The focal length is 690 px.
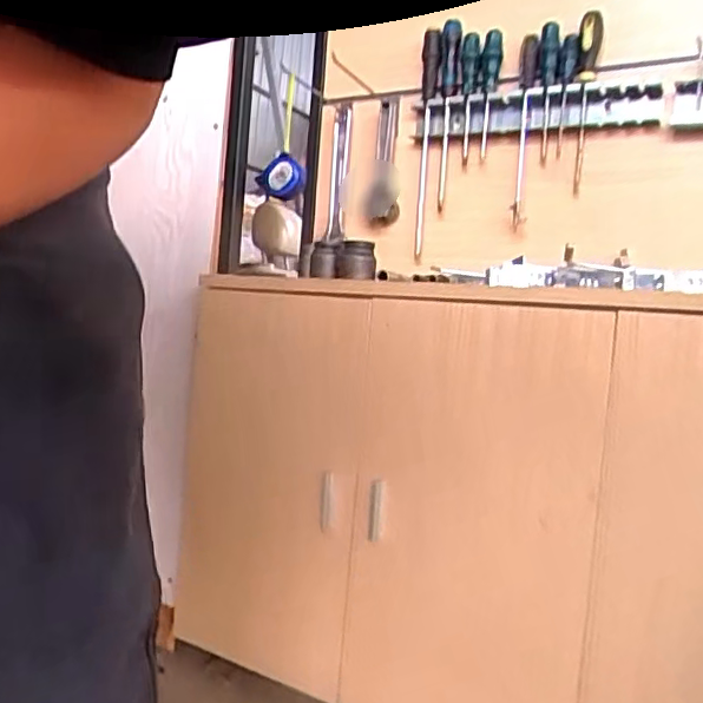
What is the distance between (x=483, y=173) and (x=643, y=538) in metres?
0.565

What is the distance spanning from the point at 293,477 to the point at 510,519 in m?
0.293

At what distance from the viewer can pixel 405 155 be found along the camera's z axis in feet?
3.629

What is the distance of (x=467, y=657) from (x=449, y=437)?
0.242 metres

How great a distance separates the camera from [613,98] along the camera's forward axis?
0.938 m

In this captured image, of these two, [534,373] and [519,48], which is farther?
[519,48]

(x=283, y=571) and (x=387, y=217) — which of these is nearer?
(x=283, y=571)

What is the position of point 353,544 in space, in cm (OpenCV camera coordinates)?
(0.2, 23.8, 85.2)

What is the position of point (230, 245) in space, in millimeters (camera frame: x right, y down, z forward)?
(-180, -157, 1024)

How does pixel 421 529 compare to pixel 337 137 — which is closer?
pixel 421 529

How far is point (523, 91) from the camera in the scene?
999 mm

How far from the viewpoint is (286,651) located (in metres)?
0.889

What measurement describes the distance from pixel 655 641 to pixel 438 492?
27.2 cm

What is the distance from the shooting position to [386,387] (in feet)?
2.754

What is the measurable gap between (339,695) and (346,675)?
3.0cm

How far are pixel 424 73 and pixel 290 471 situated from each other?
0.650 m

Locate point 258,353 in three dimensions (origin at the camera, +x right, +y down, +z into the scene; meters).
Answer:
(-0.124, 0.002, 0.926)

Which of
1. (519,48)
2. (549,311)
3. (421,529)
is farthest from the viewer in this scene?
(519,48)

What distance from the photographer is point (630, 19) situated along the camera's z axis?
3.011ft

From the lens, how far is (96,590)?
306mm

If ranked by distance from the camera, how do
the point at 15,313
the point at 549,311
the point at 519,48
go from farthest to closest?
the point at 519,48
the point at 549,311
the point at 15,313

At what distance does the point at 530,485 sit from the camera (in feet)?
2.398

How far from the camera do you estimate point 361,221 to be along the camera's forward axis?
113.8 centimetres
